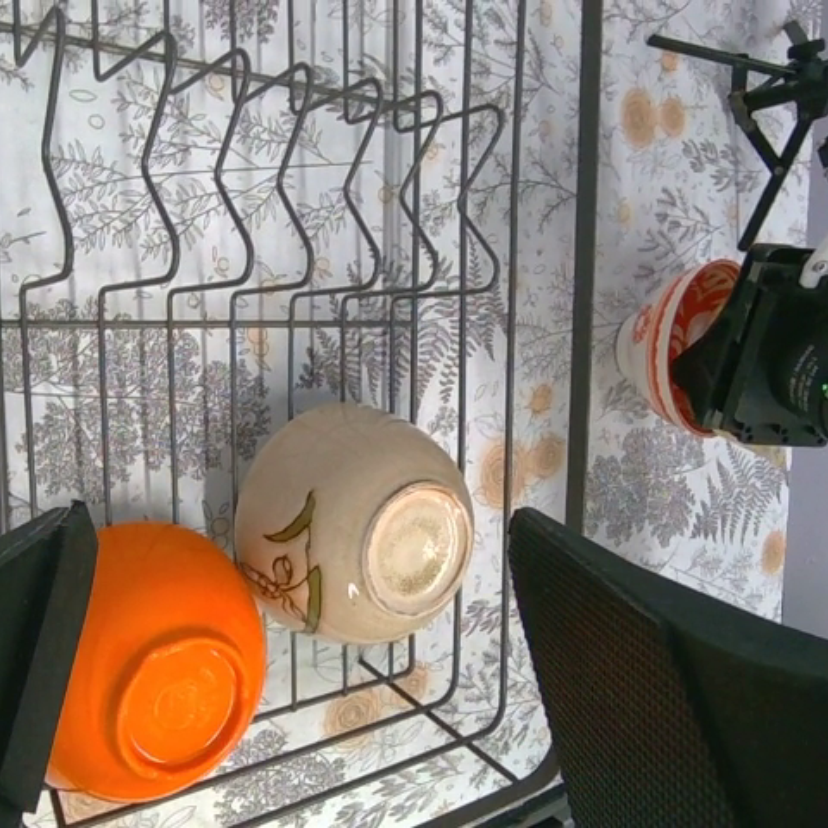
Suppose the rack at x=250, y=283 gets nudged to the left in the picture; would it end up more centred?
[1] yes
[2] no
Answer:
2
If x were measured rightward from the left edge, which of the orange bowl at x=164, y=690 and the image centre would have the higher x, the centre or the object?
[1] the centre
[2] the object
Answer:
1
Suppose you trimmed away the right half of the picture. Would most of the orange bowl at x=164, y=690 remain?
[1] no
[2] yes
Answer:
2
